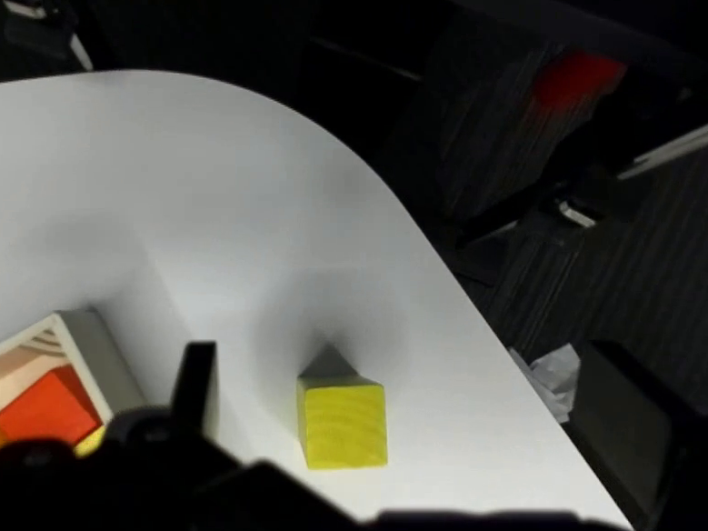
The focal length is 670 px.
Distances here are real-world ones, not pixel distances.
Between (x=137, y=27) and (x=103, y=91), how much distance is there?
84.7 centimetres

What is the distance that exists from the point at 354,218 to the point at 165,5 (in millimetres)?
897

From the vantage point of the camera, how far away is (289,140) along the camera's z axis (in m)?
0.301

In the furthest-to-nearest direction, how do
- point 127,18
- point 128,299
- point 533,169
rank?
point 533,169
point 127,18
point 128,299

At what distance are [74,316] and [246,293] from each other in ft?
0.255

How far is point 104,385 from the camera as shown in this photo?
0.228 m

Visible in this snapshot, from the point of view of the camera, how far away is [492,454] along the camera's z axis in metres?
0.305

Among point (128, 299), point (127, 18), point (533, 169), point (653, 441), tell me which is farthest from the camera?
point (533, 169)

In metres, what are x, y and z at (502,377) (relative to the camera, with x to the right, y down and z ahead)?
(0.065, 0.051, 0.308)

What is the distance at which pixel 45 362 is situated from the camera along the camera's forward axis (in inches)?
10.70

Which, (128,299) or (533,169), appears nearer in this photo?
(128,299)

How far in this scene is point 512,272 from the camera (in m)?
1.161

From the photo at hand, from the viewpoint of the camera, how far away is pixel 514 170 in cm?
113.1

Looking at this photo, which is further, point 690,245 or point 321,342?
point 690,245

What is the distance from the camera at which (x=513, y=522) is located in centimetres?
9.8

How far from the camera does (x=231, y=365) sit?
0.291m

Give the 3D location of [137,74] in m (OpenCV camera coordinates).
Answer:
(-0.097, -0.086, 0.291)

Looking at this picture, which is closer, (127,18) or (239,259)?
(239,259)

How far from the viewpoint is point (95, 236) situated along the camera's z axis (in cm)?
28.5

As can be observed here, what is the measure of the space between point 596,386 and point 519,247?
1033mm

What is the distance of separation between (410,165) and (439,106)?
0.105 metres

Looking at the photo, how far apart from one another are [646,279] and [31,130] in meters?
1.107

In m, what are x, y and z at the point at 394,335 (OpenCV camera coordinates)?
(0.018, 0.031, 0.303)
